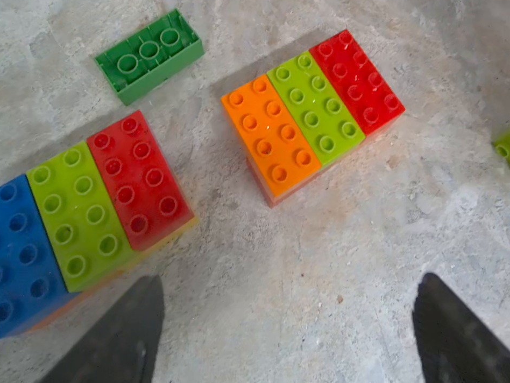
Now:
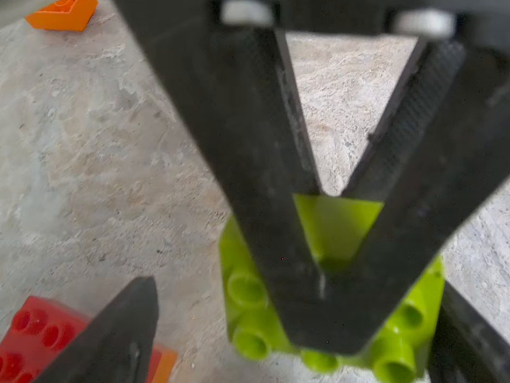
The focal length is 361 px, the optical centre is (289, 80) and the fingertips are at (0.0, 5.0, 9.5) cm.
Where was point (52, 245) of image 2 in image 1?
[329, 13]
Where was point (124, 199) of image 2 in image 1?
[384, 21]
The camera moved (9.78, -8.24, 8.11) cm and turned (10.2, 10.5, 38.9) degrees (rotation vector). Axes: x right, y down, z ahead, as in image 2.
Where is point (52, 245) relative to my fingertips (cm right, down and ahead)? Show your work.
Same point in image 1: (329, 13)
Lens distortion: small
Without the rotation = (329, 13) rotated by (-10.2, -10.5, -38.9) degrees = (238, 85)
Parallax in x = 238 - 52 = 186 px
Pixels from centre = 238 - 289 = -51 px
Depth = (focal length × move right - pixels from centre × move ahead) / parallax = (361 × 9.78 - (-51) × 8.11) / 186 = (3530.58 - (-413.61)) / 186 = 3944.19 / 186 = 21.2 cm
Right of the camera ≈ -13.9 cm
Down from the camera ≈ 9.0 cm
Offset = (right, down, depth) - fingertips = (-13.9, 9.0, 21.2) - (0.0, 5.0, 9.5) = (-13.9, 4.0, 11.7) cm
Would closing now pinch that exact spot? no
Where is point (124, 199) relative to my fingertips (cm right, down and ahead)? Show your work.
Same point in image 1: (384, 21)
Lens distortion: small
Without the rotation = (384, 21) rotated by (-10.2, -10.5, -38.9) degrees = (285, 59)
Parallax in x = 285 - 124 = 161 px
Pixels from centre = 285 - 289 = -4 px
Depth = (focal length × move right - pixels from centre × move ahead) / parallax = (361 × 9.78 - (-4) × 8.11) / 161 = (3530.58 - (-32.44)) / 161 = 3563.02 / 161 = 22.1 cm
Right of the camera ≈ -10.1 cm
Down from the camera ≈ 6.8 cm
Offset = (right, down, depth) - fingertips = (-10.1, 6.8, 22.1) - (0.0, 5.0, 9.5) = (-10.1, 1.8, 12.6) cm
Would closing now pinch that exact spot? no
